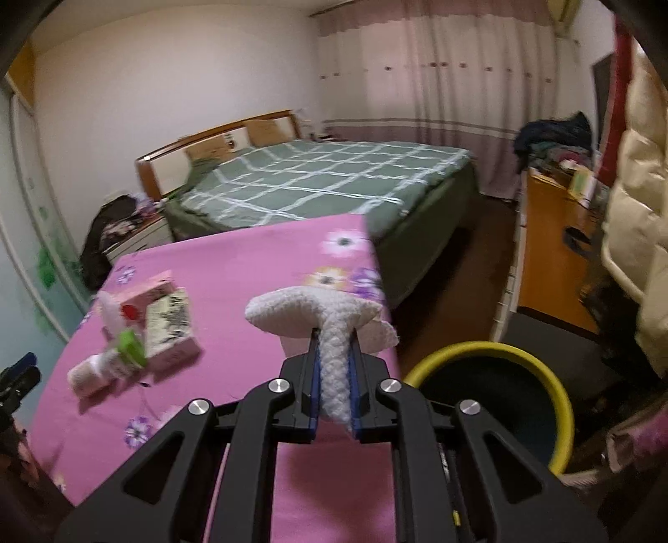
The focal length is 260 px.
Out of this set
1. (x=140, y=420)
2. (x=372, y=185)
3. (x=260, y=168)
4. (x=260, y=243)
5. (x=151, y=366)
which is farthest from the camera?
(x=260, y=168)

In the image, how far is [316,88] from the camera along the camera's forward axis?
9.091 feet

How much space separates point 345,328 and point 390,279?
0.821 metres

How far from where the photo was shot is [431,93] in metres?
2.102

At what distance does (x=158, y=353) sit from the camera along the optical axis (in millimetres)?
240

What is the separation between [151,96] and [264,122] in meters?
1.265

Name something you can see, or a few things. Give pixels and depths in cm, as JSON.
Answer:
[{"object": "yellow-rimmed bin", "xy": [493, 401], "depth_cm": 28.5}]

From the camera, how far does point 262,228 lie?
1.563ft

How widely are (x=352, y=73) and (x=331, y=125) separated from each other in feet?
2.652

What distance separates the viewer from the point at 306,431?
6.2cm

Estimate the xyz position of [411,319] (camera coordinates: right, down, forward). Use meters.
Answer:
(0.406, 0.237, 1.253)

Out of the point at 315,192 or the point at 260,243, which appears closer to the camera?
the point at 260,243

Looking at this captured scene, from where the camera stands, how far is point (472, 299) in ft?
4.236

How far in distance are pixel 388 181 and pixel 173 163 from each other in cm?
191.8

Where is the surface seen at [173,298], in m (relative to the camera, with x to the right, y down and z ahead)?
(-0.230, 0.037, 0.323)

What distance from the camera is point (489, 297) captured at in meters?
1.282

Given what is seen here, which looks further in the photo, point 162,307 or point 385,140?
point 385,140

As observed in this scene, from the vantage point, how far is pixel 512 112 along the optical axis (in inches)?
65.09
